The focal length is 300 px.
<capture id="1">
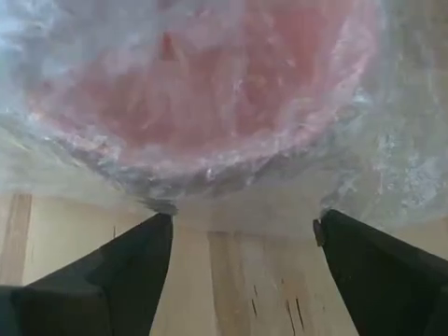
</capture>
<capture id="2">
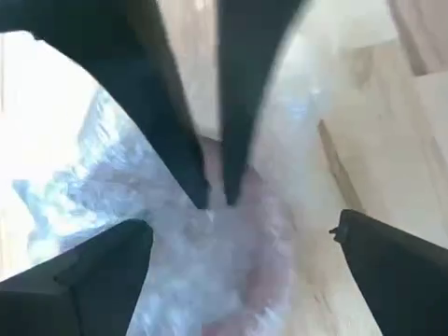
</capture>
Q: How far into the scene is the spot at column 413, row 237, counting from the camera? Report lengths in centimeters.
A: 8.3 centimetres
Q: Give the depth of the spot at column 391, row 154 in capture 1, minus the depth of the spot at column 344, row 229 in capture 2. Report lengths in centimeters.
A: 6.5 centimetres
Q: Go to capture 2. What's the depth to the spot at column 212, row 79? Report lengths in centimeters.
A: 22.8 centimetres
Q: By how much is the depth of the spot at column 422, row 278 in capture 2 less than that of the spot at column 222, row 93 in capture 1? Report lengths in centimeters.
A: 10.4 centimetres
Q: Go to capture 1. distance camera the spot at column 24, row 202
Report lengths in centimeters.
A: 14.8 centimetres
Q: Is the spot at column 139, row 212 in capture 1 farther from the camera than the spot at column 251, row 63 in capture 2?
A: Yep
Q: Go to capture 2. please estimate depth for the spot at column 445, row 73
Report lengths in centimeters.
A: 20.8 centimetres
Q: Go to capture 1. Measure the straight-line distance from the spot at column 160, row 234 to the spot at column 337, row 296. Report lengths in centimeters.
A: 9.6 centimetres
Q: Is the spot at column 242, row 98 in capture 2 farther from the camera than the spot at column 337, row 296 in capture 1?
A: Nope
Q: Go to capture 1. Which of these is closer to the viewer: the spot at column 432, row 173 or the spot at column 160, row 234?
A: The spot at column 160, row 234
